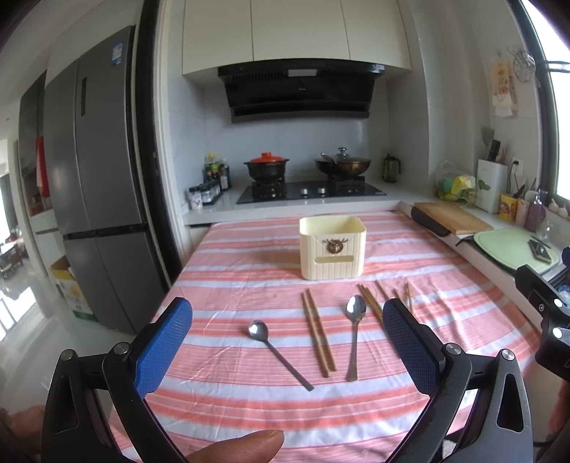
The striped tablecloth at (251, 396) appears at a camera distance of 0.269 m.
A straight line from point (382, 95) to the striped tablecloth at (251, 396) would be 1.704 m long.
The depth of the cream utensil holder at (333, 247) is 0.511 m.
Measured from the camera, point (428, 171) is 0.987 m away.
The real-world distance between the fridge at (93, 183) and the cream utensil holder at (333, 247) is approximately 1.160 m.
The distance from the camera to the fridge at (93, 183) is 0.826 m.
The distance separating point (471, 157) and point (428, 171) is roughly 0.261 m.
Judging by eye, point (471, 157) is 0.801 m from the camera.
